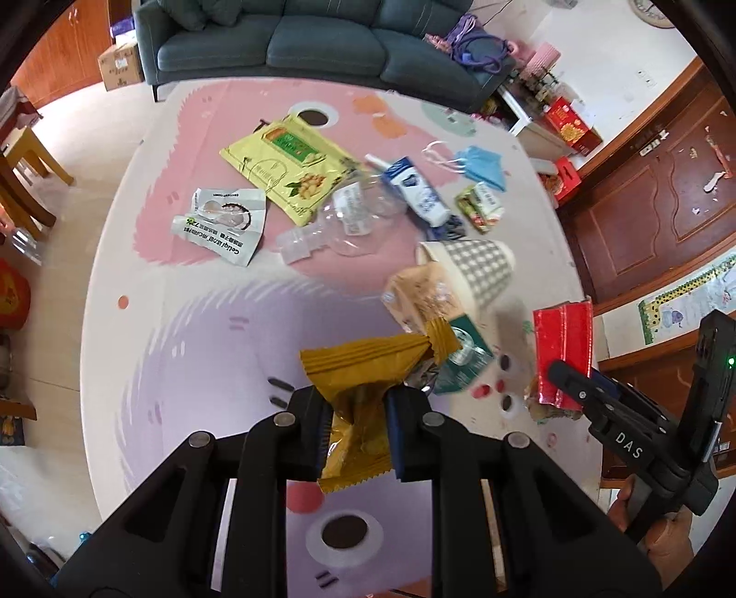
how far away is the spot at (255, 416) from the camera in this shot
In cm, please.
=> About 19.3 cm.
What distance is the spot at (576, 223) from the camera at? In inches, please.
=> About 64.5 in.
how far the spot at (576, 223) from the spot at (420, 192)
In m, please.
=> About 2.112 m.
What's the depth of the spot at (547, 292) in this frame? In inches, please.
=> About 13.1 in.
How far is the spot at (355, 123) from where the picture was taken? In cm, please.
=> About 33.8 cm.
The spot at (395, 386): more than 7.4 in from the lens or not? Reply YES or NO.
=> NO.
